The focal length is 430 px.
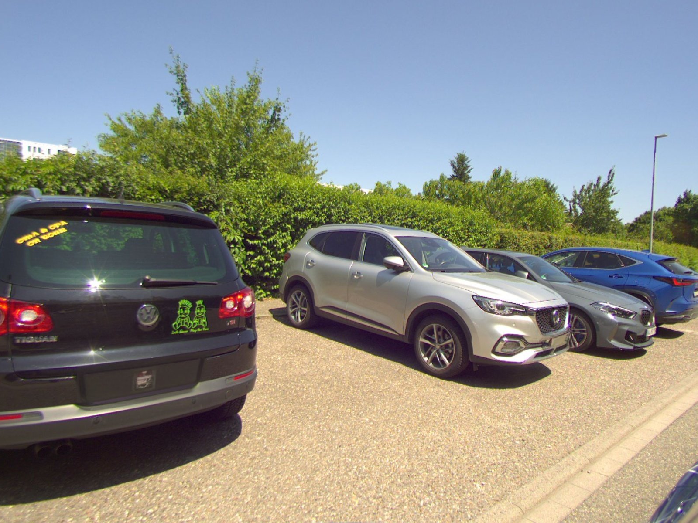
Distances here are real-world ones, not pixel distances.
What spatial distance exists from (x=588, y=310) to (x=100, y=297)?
642cm

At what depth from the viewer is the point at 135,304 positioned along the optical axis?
2.38 meters

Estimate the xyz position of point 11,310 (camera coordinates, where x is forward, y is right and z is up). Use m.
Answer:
(2.20, -1.69, -0.23)

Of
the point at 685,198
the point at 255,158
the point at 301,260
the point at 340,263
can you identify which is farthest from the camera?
the point at 685,198

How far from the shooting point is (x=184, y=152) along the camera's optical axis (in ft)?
32.0

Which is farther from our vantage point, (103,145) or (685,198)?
(685,198)

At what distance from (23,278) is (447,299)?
12.4ft

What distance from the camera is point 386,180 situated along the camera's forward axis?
45.6 metres

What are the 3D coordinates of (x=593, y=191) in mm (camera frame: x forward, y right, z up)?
(28890, 16517, 4542)

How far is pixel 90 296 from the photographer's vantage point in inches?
91.1

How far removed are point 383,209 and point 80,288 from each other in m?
9.01

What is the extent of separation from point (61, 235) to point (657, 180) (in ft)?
101

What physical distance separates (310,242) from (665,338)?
6.85 metres

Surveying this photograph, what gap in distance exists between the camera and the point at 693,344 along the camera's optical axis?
760cm

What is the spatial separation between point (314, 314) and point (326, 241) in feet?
3.59

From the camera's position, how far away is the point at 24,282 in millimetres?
2148

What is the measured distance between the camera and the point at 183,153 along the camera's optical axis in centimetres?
989

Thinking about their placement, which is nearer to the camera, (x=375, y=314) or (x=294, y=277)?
(x=375, y=314)

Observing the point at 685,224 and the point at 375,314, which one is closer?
the point at 375,314

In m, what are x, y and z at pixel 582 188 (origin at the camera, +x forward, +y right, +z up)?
(28.57, 15.56, 4.67)

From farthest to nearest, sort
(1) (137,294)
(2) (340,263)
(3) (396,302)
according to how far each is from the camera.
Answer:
(2) (340,263) > (3) (396,302) > (1) (137,294)

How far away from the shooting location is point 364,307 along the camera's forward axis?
5779 millimetres

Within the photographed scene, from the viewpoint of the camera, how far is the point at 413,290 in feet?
16.9
